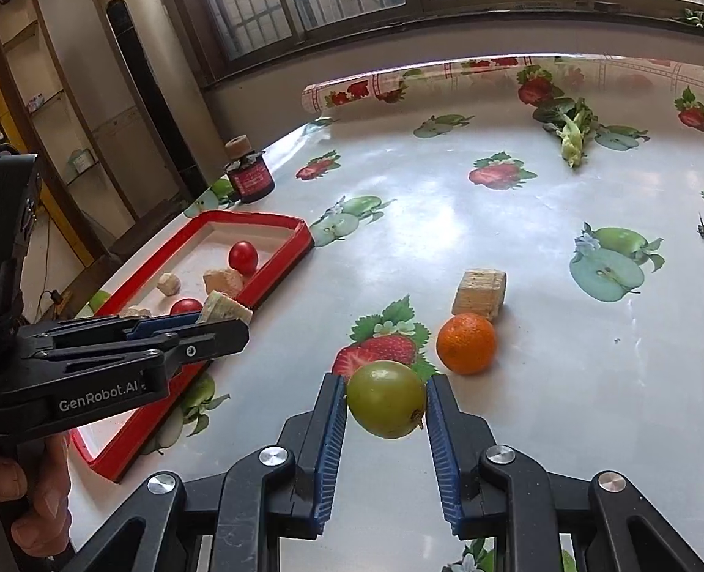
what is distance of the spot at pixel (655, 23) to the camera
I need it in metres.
0.646

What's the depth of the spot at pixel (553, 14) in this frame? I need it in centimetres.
85.4

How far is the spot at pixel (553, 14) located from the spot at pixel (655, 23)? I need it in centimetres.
35.4

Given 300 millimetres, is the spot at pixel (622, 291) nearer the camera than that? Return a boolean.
true

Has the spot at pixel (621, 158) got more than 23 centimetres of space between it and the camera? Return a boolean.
true

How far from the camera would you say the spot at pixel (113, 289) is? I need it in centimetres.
44.7

